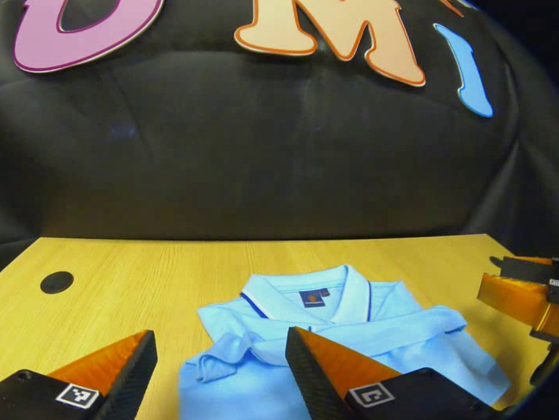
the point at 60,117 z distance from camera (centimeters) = 24
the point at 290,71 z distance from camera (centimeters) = 30
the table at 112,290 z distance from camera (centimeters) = 25
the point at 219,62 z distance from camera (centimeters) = 28
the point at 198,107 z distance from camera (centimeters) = 30
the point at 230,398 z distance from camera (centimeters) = 15
